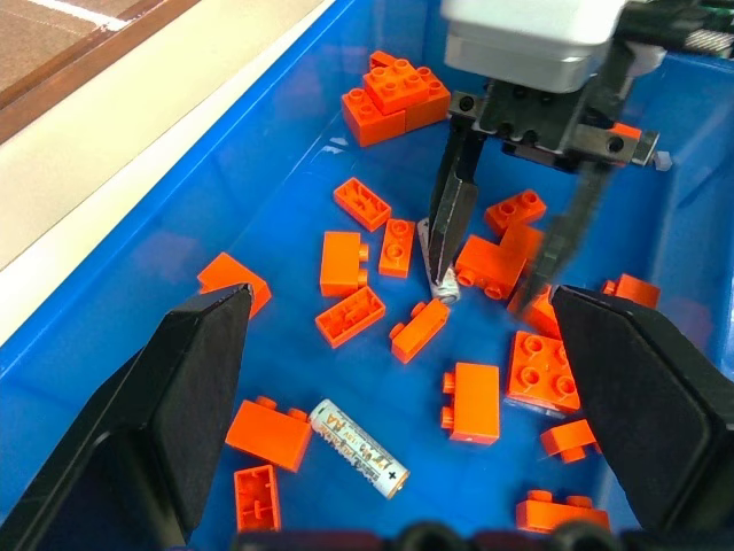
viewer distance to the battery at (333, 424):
18.0 centimetres
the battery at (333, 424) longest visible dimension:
4.5 centimetres
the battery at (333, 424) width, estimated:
1.2 centimetres
